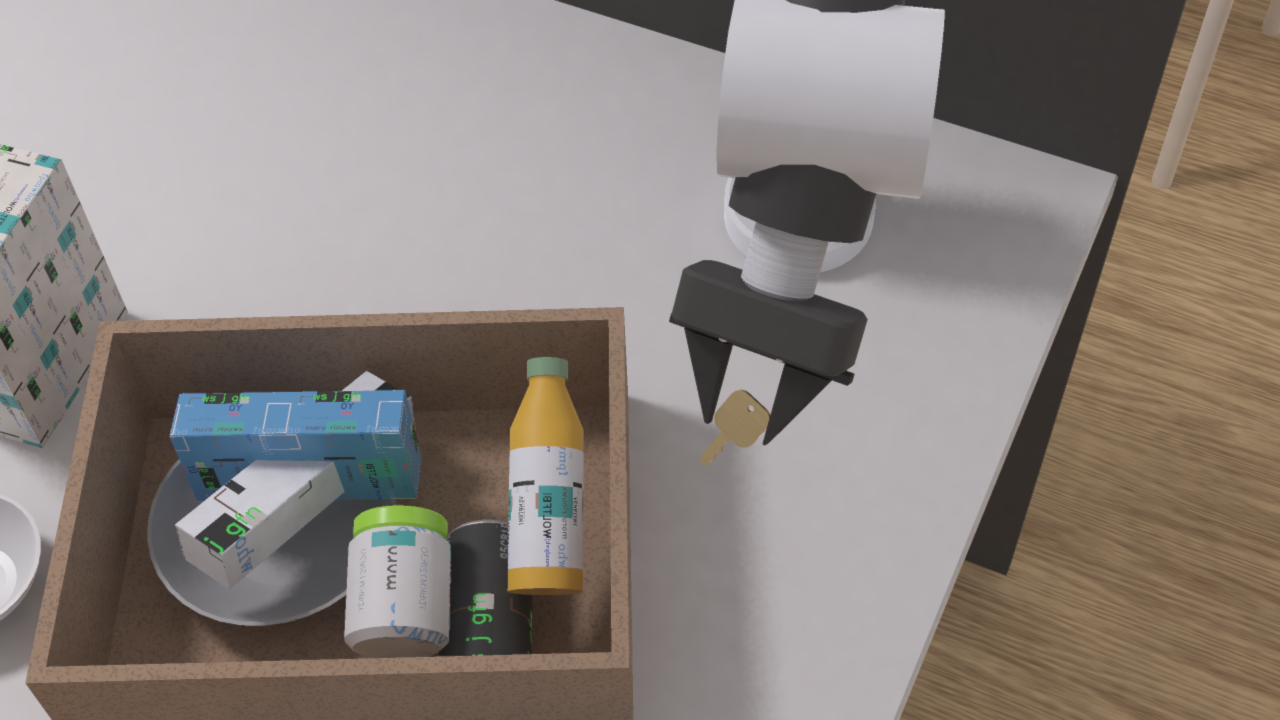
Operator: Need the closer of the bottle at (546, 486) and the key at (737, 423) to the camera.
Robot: key
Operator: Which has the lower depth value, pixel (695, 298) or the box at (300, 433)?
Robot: pixel (695, 298)
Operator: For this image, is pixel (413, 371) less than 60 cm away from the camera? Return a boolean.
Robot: false
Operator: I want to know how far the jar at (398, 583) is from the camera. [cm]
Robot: 119
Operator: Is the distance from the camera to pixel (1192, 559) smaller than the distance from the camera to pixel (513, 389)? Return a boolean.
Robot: false
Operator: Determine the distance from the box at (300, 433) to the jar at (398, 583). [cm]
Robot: 14
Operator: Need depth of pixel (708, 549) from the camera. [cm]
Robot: 133
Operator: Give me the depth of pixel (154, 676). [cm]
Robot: 114
